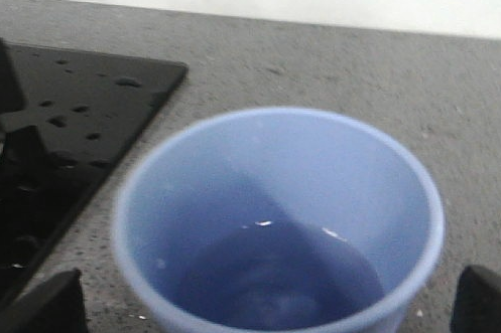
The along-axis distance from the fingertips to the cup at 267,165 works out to 0.062 meters.
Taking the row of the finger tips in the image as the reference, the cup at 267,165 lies above it.
